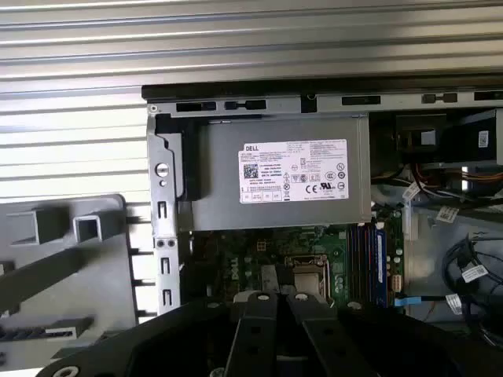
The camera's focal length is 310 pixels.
Against the power-supply box @ (275, 173), in depth from the camera, the green motherboard @ (271, 251) is farther.
Sliding the green motherboard @ (271, 251) over to the power-supply box @ (275, 173) would move it in the image in this vertical direction: up.
